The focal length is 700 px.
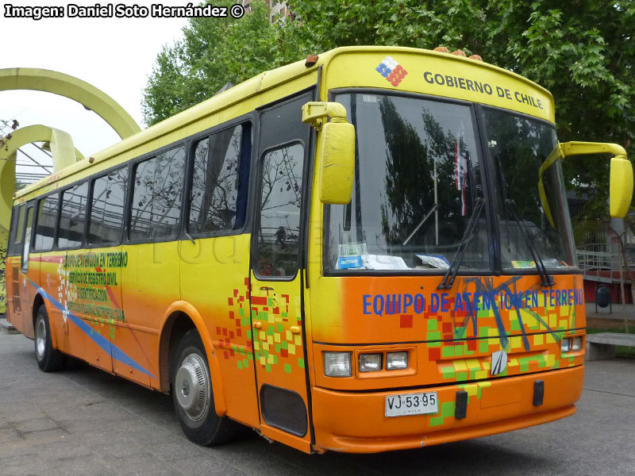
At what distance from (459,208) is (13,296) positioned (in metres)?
10.5

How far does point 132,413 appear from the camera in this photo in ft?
24.5

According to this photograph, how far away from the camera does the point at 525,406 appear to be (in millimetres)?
4762

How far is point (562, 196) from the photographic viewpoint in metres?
5.43

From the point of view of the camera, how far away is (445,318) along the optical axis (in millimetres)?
4488

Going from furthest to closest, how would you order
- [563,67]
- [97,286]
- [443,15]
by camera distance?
[443,15] → [563,67] → [97,286]

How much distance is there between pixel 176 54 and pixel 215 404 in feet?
112

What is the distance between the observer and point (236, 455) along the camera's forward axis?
18.5 ft

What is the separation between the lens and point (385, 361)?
4.27 meters

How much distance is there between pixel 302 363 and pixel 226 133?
2.22 metres

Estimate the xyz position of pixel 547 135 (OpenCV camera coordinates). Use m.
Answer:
(1.80, -0.81, 5.46)

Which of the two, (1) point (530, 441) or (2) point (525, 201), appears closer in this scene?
(2) point (525, 201)

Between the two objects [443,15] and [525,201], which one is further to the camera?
[443,15]

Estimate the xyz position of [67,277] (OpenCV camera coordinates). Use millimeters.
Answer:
(-3441, 540, 9555)

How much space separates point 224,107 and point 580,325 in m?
3.35

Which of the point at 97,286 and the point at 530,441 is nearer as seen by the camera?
the point at 530,441

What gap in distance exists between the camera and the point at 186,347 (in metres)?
6.18

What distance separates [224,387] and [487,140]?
2755mm

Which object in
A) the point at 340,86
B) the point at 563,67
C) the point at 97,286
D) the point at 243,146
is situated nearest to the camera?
the point at 340,86

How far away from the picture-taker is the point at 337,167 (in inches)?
157

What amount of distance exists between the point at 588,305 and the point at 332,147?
76.0ft

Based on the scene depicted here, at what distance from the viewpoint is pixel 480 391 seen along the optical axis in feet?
14.8

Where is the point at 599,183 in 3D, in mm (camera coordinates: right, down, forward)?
(5016, -967, 12359)
